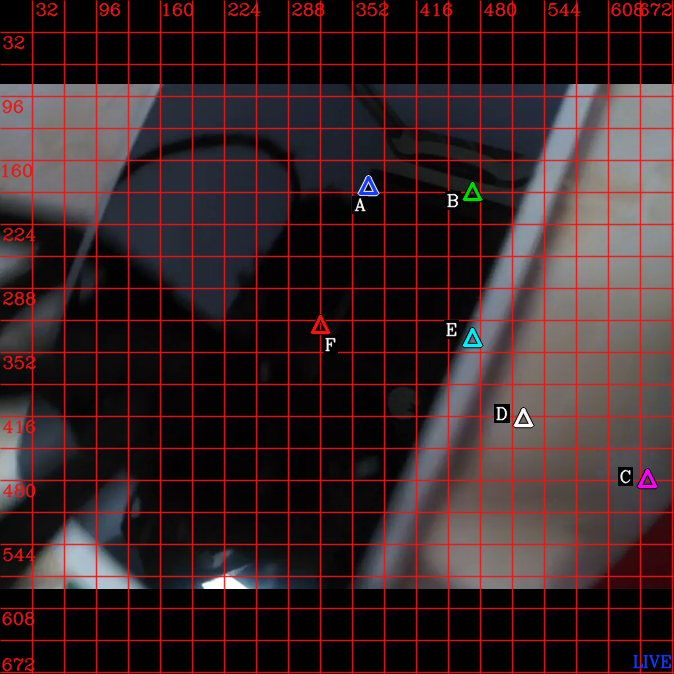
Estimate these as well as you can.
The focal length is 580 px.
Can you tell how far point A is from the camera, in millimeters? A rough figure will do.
128 mm
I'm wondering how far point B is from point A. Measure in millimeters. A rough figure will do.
24 mm
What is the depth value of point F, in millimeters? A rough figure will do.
128 mm
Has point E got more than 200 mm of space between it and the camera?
no
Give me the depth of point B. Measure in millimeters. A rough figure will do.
118 mm
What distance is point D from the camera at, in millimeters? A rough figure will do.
110 mm
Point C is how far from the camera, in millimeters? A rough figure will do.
98 mm
